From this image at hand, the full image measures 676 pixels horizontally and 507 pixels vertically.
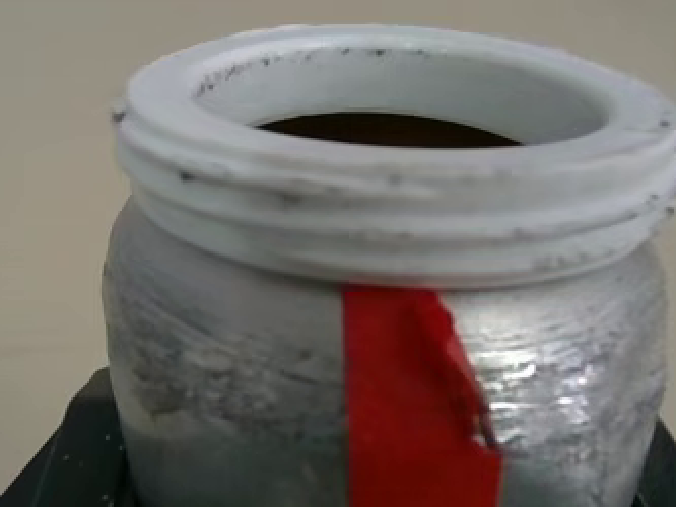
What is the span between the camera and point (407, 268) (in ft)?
0.173

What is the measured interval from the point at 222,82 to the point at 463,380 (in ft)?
0.107

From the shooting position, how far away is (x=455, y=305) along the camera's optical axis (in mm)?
54

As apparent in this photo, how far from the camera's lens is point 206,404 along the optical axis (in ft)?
0.183

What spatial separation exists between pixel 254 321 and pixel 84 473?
2.3cm

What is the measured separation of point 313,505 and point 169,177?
0.081 feet

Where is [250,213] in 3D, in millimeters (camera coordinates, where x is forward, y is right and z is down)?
(53, -6, -3)

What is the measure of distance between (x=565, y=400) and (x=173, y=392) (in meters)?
0.028

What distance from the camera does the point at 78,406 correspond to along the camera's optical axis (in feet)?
0.236

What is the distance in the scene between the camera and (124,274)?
59 millimetres

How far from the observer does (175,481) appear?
5.9 cm

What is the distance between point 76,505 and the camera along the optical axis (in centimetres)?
6.1

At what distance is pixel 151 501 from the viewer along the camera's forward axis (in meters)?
0.062

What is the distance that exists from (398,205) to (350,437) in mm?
16

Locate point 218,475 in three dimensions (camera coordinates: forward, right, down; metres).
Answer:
(0.056, -0.009, 0.016)

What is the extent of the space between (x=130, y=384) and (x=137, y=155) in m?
0.017

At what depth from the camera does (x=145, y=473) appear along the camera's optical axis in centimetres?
6.2

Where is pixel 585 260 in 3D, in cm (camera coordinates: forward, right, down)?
(5.6, 1.7, 0.1)
